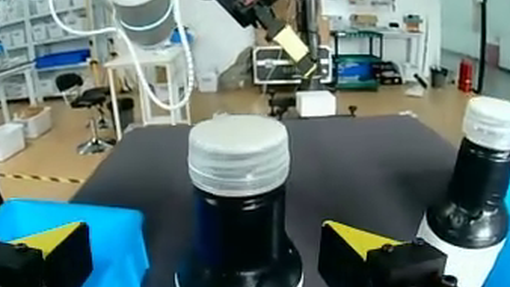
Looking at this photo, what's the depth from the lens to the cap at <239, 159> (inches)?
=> around 4.3 in
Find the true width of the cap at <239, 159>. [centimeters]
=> around 3.7 cm
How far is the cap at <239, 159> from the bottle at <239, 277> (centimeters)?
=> around 5.2 cm
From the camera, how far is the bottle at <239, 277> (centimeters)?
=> around 11.9 cm
